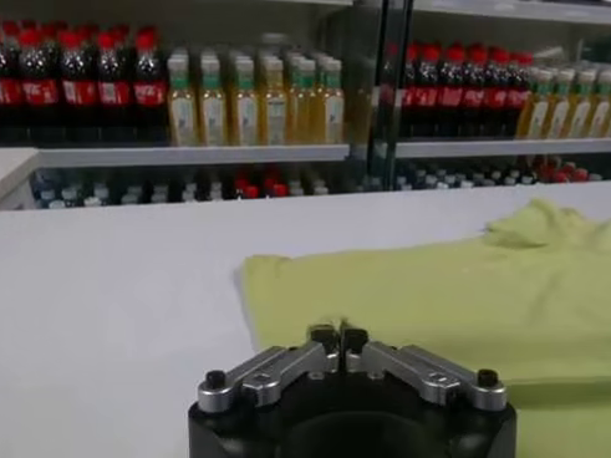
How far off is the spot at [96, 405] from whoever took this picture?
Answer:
236 mm
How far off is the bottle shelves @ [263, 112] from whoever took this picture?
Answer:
995 mm
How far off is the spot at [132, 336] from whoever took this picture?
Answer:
289 mm
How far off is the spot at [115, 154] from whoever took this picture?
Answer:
921 mm
